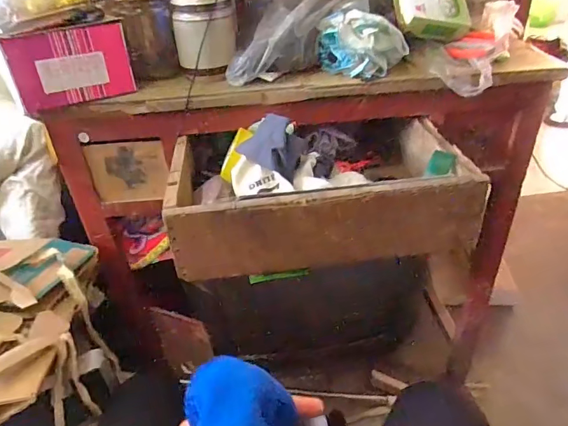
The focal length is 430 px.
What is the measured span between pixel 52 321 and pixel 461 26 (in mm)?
763

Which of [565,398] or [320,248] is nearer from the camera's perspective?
[320,248]

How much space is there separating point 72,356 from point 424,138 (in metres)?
0.618

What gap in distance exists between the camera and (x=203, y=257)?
0.572 metres

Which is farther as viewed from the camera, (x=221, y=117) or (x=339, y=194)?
(x=221, y=117)

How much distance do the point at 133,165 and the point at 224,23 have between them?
0.280 meters

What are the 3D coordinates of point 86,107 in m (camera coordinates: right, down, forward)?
(-0.303, -0.163, 0.659)

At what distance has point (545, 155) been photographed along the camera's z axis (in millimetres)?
2396

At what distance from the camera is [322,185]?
56.4 centimetres

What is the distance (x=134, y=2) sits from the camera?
66.0cm

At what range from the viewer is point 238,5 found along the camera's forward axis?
2.445 ft

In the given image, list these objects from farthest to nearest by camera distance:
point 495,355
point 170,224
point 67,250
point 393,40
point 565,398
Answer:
point 495,355, point 565,398, point 67,250, point 393,40, point 170,224

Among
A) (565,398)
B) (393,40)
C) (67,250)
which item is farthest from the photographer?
(565,398)

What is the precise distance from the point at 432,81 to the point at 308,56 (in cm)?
19.6

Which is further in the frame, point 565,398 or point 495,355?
point 495,355

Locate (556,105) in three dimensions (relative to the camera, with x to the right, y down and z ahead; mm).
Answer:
(1538, -609, 2429)

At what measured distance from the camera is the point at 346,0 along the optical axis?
707 mm

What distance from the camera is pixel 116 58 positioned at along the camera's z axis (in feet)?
2.091

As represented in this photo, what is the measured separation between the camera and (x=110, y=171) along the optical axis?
72.6 centimetres

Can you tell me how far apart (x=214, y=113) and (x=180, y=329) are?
1.593 feet

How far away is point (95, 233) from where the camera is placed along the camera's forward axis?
784 millimetres

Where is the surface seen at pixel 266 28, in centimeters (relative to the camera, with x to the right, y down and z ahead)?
(-2.7, -28.2, 65.7)

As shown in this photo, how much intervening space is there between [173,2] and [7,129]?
0.461 m
